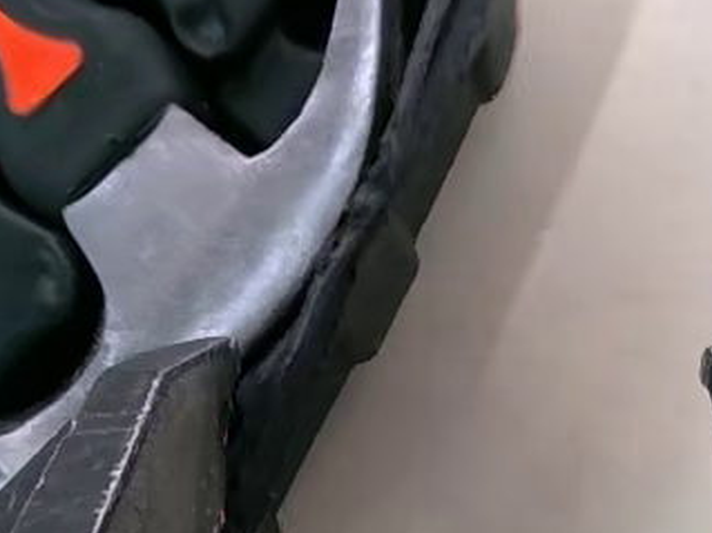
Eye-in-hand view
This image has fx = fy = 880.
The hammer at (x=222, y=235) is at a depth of 12.0 cm.
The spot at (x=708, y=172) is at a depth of 12.6 cm.
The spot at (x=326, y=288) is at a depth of 11.3 cm.
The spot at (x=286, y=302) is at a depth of 11.3 cm.
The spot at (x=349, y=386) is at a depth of 13.0 cm.
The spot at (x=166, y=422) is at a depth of 7.7 cm.
